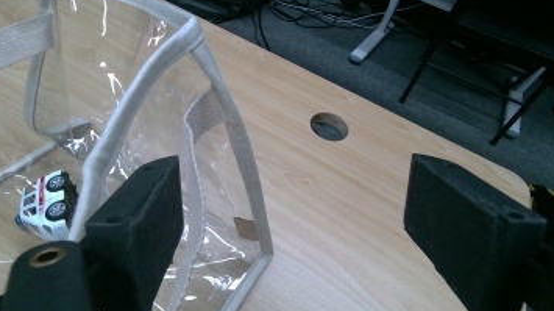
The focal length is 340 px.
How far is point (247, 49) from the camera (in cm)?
50.1
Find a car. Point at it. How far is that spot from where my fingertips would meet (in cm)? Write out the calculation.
Where the fingertips would meet: at (291, 171), depth ≈ 11.2 cm
Car: at (49, 202), depth ≈ 25.9 cm
Forward = object depth − fingertip depth = 25.9 − 11.2 = 14.7 cm
Right of the fingertips ≈ -17.5 cm
Down from the fingertips ≈ 3.3 cm
Straight-line distance = √(forward² + right² + down²) = √(14.7² + (-17.5)² + 3.3²) = 23.1 cm
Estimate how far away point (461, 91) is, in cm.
163.5
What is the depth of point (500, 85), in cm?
171.4
